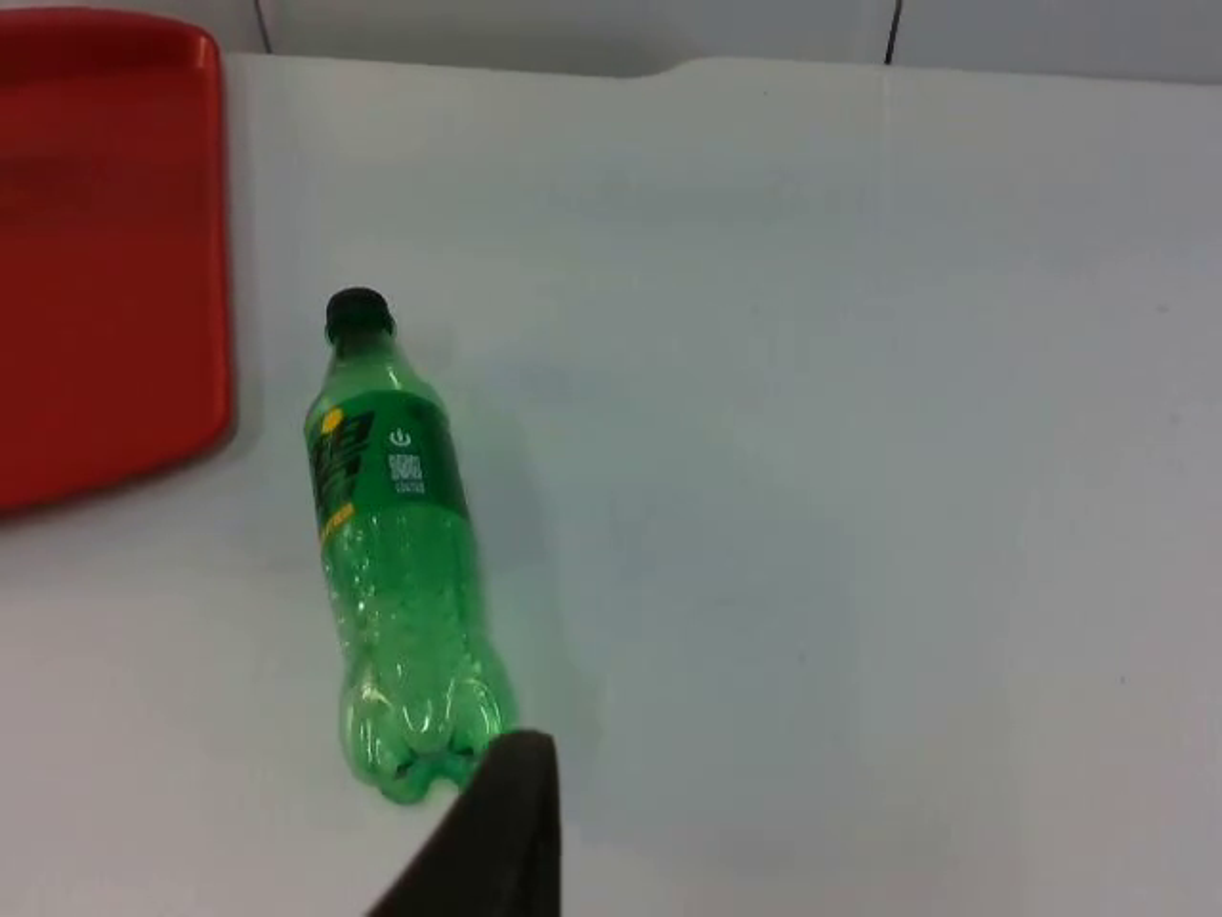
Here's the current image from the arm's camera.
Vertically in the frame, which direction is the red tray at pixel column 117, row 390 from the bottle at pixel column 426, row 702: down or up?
Up.
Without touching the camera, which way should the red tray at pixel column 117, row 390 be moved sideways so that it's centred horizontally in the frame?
Right.
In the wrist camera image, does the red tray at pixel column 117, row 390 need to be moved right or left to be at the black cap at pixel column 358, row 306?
Right.
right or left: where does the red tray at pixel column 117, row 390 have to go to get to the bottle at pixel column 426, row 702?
Right.
